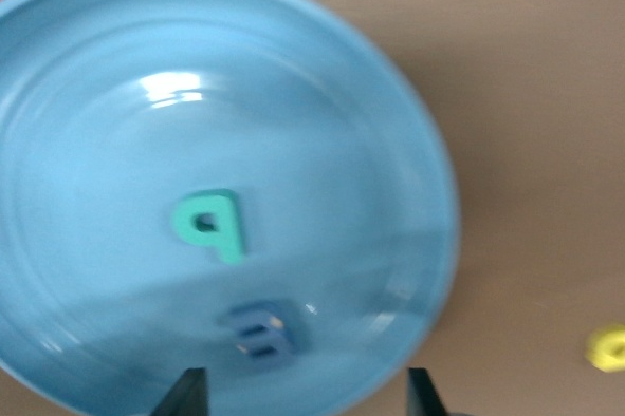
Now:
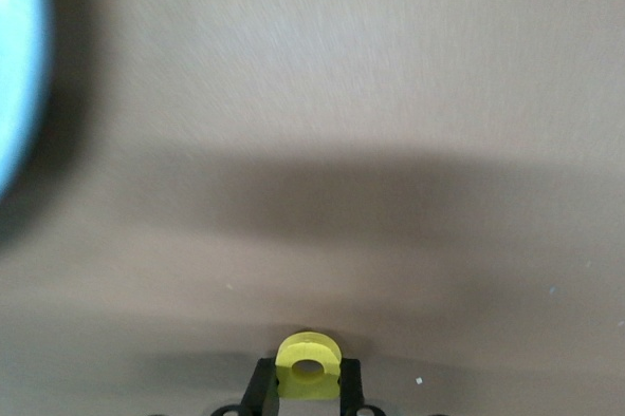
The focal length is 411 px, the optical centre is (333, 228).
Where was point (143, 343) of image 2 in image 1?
[489, 363]
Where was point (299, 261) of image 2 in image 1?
[592, 270]
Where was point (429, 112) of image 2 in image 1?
out of view
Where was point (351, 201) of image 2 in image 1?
[624, 219]
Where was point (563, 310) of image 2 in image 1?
out of view
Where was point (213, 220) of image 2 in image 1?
[529, 268]
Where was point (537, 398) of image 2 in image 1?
out of view
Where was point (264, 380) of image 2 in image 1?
on the gripper
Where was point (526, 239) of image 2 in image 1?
out of view
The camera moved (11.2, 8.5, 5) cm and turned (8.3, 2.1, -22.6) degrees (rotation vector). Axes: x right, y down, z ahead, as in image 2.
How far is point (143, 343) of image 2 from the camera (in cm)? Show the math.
Same point in image 1: (489, 363)
Lens distortion: small
Without the rotation = (489, 363) rotated by (-8.3, -2.1, 22.6) degrees = (403, 481)
Parallax in x = 403 - 143 = 260 px
Pixels from centre = 403 - 333 = 70 px
Depth = (focal length · move right - pixels from centre · move ahead) / parallax = (411 · 11.2 - 70 · 5) / 260 = (4603.2 - 350) / 260 = 4253.2 / 260 = 16.4 cm
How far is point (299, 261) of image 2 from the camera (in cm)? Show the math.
Same point in image 1: (592, 270)
Lens distortion: small
Without the rotation = (592, 270) rotated by (-8.3, -2.1, 22.6) degrees = (534, 425)
Parallax in x = 534 - 299 = 235 px
Pixels from centre = 534 - 333 = 201 px
Depth = (focal length · move right - pixels from centre · move ahead) / parallax = (411 · 11.2 - 201 · 5) / 235 = (4603.2 - 1005) / 235 = 3598.2 / 235 = 15.3 cm
